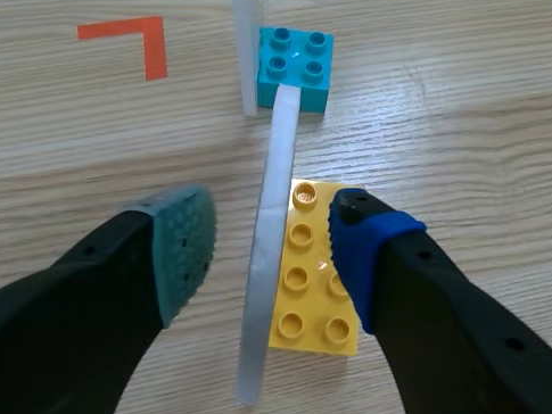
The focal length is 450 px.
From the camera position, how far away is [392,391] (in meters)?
0.17

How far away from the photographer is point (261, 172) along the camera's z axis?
0.20 m

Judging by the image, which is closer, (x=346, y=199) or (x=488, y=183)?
(x=346, y=199)

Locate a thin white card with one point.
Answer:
(262, 283)

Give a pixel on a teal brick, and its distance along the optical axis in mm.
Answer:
(295, 63), 199 mm

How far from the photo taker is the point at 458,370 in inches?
2.36

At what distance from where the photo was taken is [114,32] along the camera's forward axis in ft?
0.77

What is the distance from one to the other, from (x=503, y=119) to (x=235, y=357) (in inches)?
6.67

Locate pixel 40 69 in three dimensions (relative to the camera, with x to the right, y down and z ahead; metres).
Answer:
(-0.116, -0.068, 0.226)

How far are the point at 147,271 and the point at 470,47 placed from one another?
0.21 meters

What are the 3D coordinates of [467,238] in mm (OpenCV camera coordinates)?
(85, 14, 192)

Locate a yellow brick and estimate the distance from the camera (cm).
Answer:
[307,288], 16.7 cm

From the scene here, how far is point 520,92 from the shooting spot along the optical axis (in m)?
0.22

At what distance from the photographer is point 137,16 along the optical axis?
0.24 metres

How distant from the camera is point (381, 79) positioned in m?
0.22

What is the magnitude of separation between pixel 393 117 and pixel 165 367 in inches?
5.91

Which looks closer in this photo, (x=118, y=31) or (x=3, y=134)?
(x=3, y=134)

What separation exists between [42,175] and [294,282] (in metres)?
0.12

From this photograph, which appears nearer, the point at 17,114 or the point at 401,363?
the point at 401,363

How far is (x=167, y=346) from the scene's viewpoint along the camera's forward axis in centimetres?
18.0
